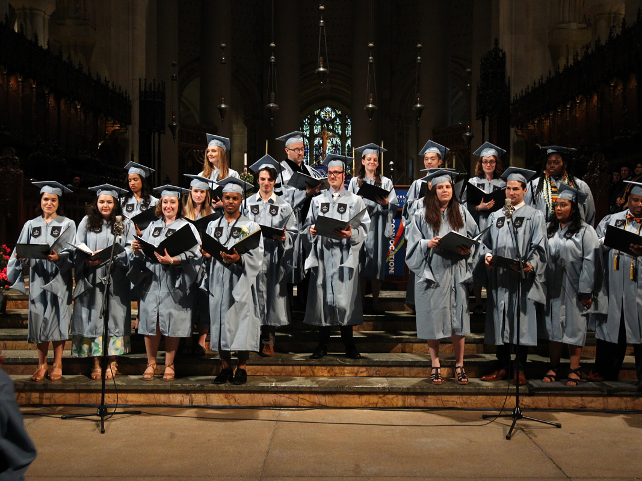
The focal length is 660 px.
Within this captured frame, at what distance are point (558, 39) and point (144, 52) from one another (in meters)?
11.9

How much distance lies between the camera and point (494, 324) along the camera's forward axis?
5.99 m

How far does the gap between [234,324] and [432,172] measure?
2415 millimetres

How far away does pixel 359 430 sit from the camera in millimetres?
5153

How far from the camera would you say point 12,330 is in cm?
736

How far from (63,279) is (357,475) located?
3.40 metres

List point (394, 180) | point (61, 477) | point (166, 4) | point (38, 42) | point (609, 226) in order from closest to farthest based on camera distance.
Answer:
point (61, 477), point (609, 226), point (38, 42), point (166, 4), point (394, 180)

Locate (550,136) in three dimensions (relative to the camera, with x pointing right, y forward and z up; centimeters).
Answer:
(559, 1596, 253)

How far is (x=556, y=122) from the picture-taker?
15692mm

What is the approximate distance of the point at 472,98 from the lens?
23.1m

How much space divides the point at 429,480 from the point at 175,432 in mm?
2071

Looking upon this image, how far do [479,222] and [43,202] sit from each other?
176 inches

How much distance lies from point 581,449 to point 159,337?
373 cm

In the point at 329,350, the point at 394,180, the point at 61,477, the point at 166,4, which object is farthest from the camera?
the point at 394,180

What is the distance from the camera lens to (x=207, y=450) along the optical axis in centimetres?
464

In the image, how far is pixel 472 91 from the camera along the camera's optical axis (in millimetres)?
23492

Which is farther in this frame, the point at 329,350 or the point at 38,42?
the point at 38,42

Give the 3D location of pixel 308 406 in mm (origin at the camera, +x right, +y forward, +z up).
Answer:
(-106, 5838, -1478)

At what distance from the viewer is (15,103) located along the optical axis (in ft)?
43.1

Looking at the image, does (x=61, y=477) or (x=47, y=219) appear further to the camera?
(x=47, y=219)

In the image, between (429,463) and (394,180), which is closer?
(429,463)

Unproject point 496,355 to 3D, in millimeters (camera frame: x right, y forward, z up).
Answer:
(1798, 6723, -1177)

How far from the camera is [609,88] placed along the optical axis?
13399 millimetres
